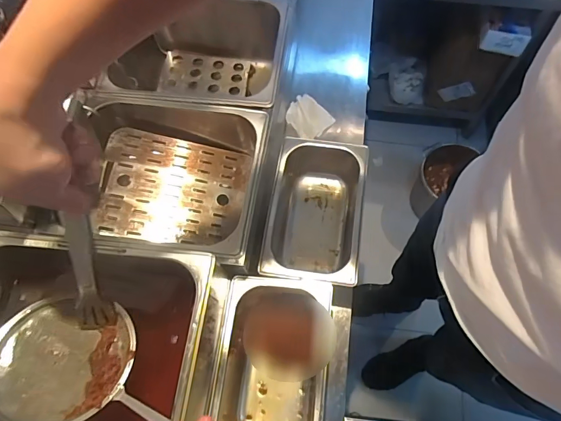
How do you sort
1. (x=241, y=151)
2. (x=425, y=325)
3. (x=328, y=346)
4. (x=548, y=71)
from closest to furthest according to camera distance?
1. (x=548, y=71)
2. (x=328, y=346)
3. (x=241, y=151)
4. (x=425, y=325)

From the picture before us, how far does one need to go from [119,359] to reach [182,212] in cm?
28.4

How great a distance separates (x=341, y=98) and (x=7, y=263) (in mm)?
1252

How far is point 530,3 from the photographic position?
1.024m

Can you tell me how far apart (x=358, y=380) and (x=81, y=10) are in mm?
1368

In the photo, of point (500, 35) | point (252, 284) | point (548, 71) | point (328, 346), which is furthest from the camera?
point (500, 35)

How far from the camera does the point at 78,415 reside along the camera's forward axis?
0.470 metres

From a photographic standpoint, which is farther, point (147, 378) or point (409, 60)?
point (409, 60)

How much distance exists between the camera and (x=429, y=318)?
4.639 feet

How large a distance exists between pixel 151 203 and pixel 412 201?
4.133 feet

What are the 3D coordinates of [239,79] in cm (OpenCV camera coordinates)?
(-8.9, -29.5, 89.1)

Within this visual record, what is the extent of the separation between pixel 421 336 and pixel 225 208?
39.89 inches

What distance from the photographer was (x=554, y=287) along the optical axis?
10.25 inches

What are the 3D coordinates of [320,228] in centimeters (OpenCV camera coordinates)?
(8.0, 3.6, 76.1)

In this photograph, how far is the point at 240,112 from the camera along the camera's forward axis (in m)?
0.695

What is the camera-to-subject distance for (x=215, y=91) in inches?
34.87

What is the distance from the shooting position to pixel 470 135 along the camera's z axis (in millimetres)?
1652

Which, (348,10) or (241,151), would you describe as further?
(348,10)

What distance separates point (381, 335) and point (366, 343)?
6.2 cm

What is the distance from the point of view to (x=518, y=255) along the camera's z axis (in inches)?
11.93

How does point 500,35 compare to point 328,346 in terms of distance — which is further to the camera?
point 500,35

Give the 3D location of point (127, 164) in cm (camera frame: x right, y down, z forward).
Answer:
(-27.4, -8.4, 73.3)

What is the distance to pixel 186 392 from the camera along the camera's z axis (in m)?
0.456
